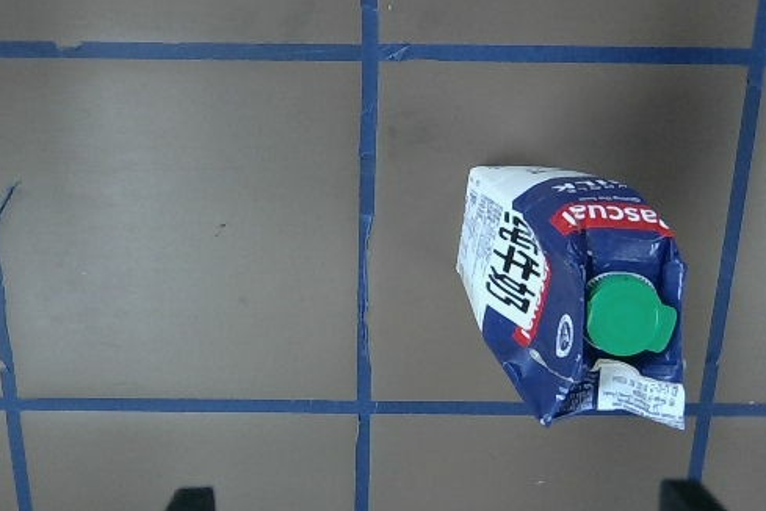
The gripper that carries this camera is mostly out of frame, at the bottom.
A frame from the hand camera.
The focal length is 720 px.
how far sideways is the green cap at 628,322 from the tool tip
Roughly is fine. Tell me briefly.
86mm right to line up with the green cap at 628,322.
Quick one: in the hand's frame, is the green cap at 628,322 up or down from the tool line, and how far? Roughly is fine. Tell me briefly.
About 13mm up.
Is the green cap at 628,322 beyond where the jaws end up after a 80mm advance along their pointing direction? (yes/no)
yes
